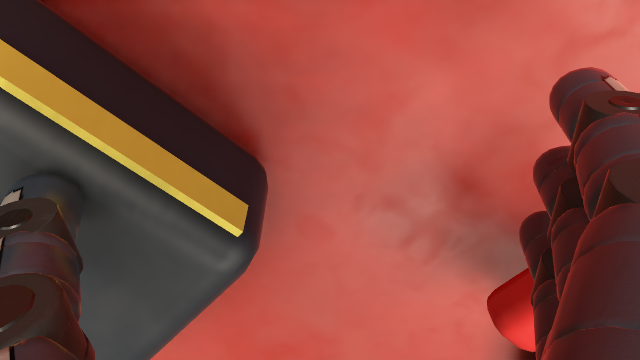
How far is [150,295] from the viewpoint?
16.2cm

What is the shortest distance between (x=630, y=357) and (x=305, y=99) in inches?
6.50

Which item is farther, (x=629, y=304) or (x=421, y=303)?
(x=421, y=303)

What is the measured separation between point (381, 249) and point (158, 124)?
13.4 centimetres

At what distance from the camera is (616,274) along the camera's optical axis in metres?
0.056

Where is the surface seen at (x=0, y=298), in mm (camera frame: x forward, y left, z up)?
(86, 60, -22)

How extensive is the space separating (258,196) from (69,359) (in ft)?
0.354

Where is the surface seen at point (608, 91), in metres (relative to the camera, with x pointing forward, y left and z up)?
(0.103, -0.065, 0.020)

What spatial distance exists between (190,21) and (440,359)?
9.78 inches

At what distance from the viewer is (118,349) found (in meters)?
0.178

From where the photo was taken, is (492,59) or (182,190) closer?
(182,190)

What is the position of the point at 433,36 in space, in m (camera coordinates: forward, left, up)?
(0.183, -0.046, 0.058)

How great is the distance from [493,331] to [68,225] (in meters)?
0.249

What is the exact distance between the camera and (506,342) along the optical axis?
0.938ft

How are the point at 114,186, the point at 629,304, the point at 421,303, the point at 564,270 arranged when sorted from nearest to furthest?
the point at 629,304 < the point at 564,270 < the point at 114,186 < the point at 421,303

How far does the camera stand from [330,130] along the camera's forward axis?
0.205m

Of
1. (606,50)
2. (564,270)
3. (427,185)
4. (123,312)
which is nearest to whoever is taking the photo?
(564,270)

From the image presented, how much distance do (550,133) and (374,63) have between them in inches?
3.49

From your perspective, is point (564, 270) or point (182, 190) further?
point (182, 190)

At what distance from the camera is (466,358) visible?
0.294 m

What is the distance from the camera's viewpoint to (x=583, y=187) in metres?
0.087

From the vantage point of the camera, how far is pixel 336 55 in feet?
0.614

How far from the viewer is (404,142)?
209 millimetres
